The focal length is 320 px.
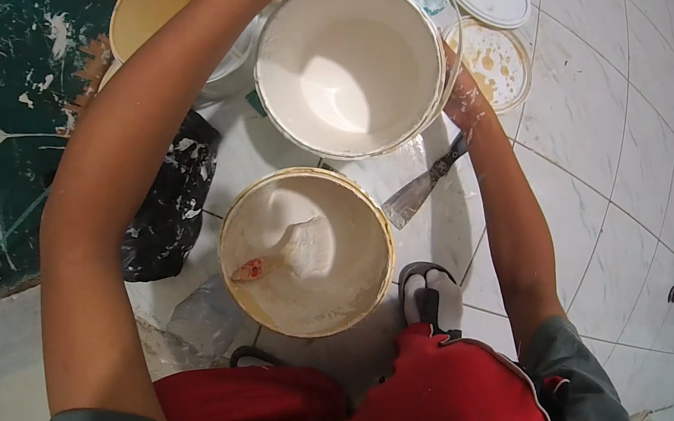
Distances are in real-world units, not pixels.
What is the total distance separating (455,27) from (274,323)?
52.2 centimetres

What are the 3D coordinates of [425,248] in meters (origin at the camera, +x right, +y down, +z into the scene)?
(0.146, 0.063, 0.502)

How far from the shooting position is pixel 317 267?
0.473 m

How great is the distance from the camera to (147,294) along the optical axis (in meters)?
0.522

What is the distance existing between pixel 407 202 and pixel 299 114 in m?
0.214

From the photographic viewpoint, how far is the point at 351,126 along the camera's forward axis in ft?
1.392

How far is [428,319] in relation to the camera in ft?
1.518

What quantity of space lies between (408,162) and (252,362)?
443 mm

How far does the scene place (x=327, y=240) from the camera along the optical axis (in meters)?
0.485

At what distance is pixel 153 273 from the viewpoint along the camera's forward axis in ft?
1.502

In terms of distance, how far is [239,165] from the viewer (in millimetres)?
482

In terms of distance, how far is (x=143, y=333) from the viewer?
20.82 inches

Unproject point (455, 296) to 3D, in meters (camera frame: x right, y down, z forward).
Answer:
(0.194, 0.141, 0.475)

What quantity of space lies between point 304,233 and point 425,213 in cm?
19.6

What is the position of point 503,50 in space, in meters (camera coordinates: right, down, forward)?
(0.299, -0.277, 0.444)

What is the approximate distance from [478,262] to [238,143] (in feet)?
1.486

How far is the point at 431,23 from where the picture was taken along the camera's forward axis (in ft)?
0.792

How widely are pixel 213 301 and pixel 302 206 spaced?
208 mm
